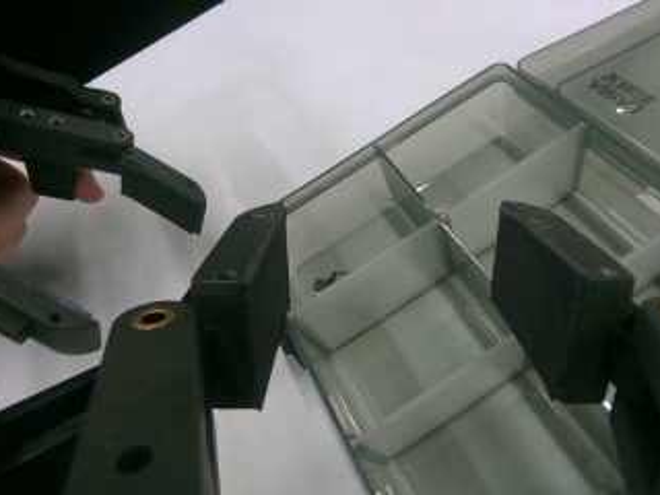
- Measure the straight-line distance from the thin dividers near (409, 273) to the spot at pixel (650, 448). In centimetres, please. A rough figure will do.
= 11
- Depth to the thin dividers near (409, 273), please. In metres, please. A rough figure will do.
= 0.17
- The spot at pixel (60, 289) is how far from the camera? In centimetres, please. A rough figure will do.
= 27
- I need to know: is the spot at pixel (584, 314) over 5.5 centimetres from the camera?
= Yep.
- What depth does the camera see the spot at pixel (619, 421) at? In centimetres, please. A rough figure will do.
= 7
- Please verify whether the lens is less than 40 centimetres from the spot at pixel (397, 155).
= Yep.
